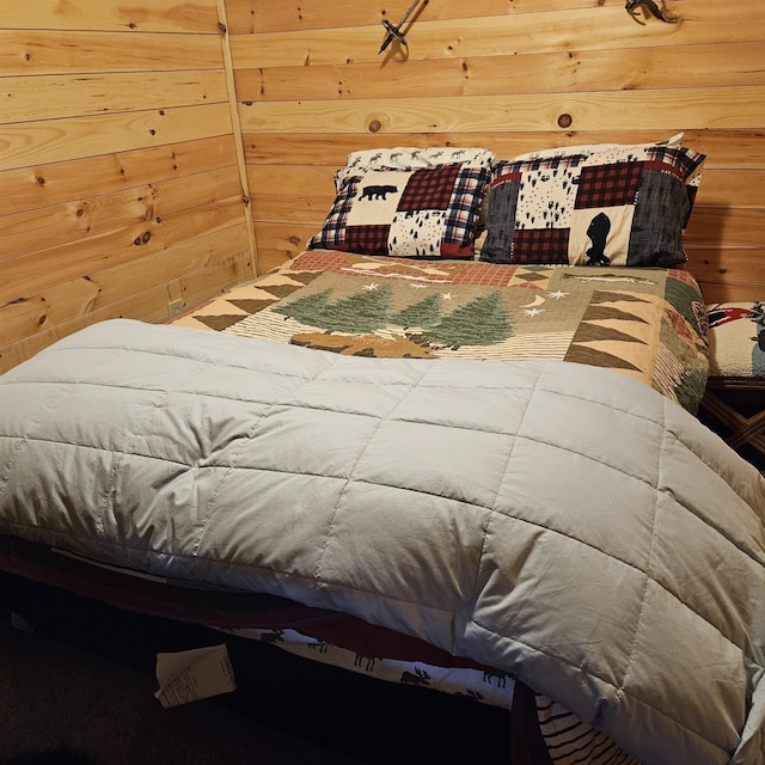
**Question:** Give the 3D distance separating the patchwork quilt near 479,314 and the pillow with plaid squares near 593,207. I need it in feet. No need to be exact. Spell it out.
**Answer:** Two feet

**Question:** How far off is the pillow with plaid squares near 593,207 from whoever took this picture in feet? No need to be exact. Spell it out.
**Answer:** Eleven feet

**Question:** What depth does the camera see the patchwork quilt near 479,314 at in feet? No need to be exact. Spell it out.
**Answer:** Ten feet

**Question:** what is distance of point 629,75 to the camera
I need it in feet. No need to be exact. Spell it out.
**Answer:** Twelve feet

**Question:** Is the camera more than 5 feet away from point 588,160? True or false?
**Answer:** True

